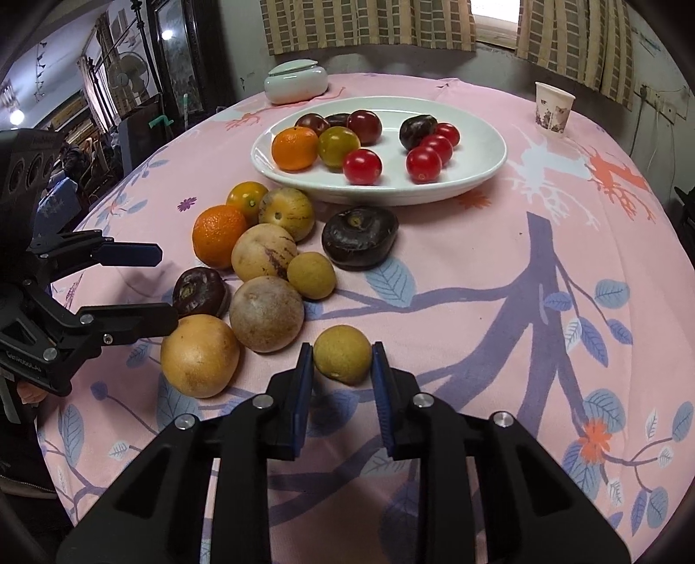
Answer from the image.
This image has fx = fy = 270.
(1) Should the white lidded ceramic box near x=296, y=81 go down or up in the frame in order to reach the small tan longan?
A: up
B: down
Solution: B
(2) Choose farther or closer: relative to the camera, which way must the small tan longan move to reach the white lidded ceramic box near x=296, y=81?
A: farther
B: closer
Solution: A
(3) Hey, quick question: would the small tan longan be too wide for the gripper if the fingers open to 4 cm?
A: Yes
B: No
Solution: B
